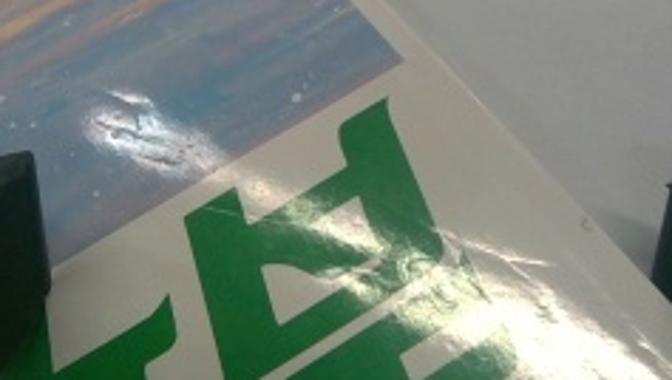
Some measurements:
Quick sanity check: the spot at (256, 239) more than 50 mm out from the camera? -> yes
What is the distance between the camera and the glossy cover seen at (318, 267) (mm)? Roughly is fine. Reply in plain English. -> It's 90 mm away.
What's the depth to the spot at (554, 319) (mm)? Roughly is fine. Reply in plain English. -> Its depth is about 83 mm.
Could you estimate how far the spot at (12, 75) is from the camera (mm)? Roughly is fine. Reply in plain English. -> The spot at (12, 75) sits about 113 mm away.
